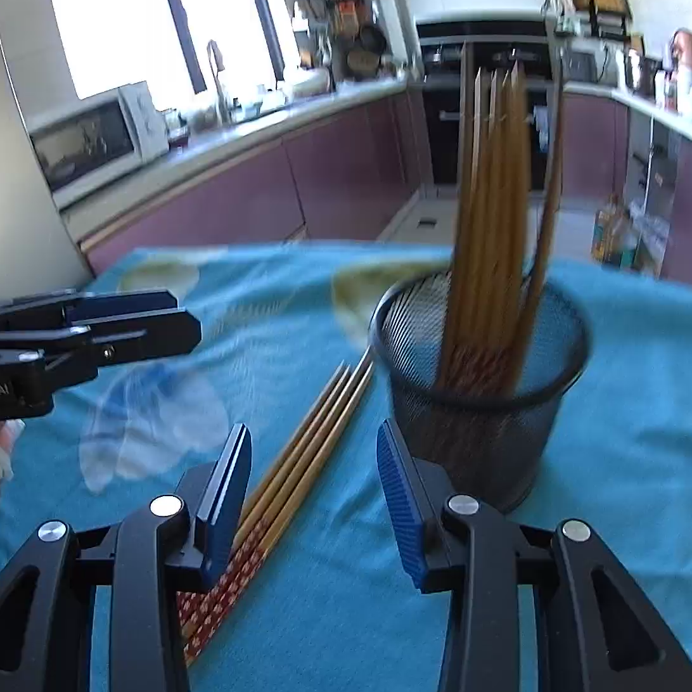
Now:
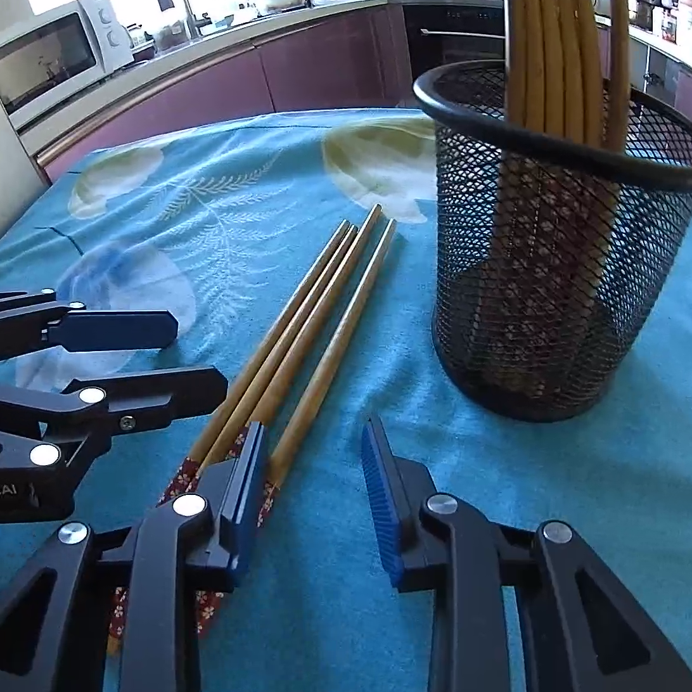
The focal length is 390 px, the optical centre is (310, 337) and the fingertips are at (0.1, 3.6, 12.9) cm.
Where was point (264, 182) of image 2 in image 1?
[284, 316]
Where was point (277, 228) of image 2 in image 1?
[292, 362]
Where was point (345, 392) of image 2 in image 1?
[330, 498]
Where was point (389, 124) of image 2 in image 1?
[389, 265]
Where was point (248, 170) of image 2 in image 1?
[271, 302]
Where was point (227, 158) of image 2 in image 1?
[254, 289]
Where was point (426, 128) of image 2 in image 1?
[416, 270]
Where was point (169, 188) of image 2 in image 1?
[206, 311]
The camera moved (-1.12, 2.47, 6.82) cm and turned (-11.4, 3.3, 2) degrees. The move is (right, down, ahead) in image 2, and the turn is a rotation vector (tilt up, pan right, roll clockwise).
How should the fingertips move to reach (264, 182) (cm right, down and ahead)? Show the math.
Match in image 1: (284, 316)
Lens distortion: too large to triangulate
Estimated depth: about 25.4 cm
Right of the camera: about -3.2 cm
Down from the camera: about -10.7 cm
Offset = (right, down, depth) - fingertips = (-3.2, -10.7, 25.4) - (0.1, 3.6, 12.9) = (-3.3, -14.3, 12.5) cm
Would closing now pinch that exact spot? no
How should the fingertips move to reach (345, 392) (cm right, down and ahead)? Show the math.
Match in image 1: (330, 498)
Lens distortion: small
Corrected for the turn = (330, 498) rotated by (11.4, -3.3, -2) degrees = (311, 413)
Disparity in x = 311 - 345 = -34 px
Pixels from centre = 311 - 310 = 1 px
Depth = (focal length * move right - pixels from centre * move ahead) / disparity = (390 * (-1.12) - 1 * 6.82) / (-34) = (-436.8 - 6.82) / (-34) = -443.62 / (-34) = 13.0 cm
Right of the camera = (x - centre x) * depth / focal length = (345 - 310) * 13.0 / 390 = 1.2 cm
Down from the camera = (y - centre y) * depth / focal length = (392 - 337) * 13.0 / 390 = 1.8 cm
Offset = (right, down, depth) - fingertips = (1.2, 1.8, 13.0) - (0.1, 3.6, 12.9) = (1.1, -1.8, 0.1) cm
Would closing now pinch that exact spot? maybe
